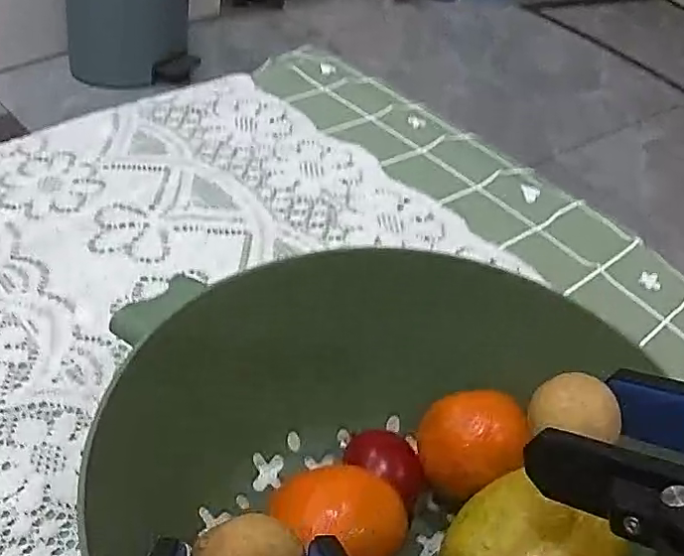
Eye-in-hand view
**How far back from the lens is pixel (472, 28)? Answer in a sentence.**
Pixel (472, 28) lies at roughly 194.2 centimeters from the camera.

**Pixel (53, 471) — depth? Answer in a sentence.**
Pixel (53, 471) sits 26.3 centimeters from the camera.

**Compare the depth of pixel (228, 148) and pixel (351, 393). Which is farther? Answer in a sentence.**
Of pixel (228, 148) and pixel (351, 393), the more distant from the viewpoint is pixel (228, 148).

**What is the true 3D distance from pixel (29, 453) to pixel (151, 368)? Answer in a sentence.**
The distance of pixel (29, 453) from pixel (151, 368) is about 9.4 centimeters.

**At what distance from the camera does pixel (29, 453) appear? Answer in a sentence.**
The camera is separated from pixel (29, 453) by 26.8 centimeters.

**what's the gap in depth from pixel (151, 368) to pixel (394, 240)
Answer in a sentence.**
The distance from the camera to pixel (394, 240) exceeds that to pixel (151, 368) by 19.5 centimeters.

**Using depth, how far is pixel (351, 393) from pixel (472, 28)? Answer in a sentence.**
Pixel (472, 28) lies at a distance from pixel (351, 393) of about 184.5 centimeters.

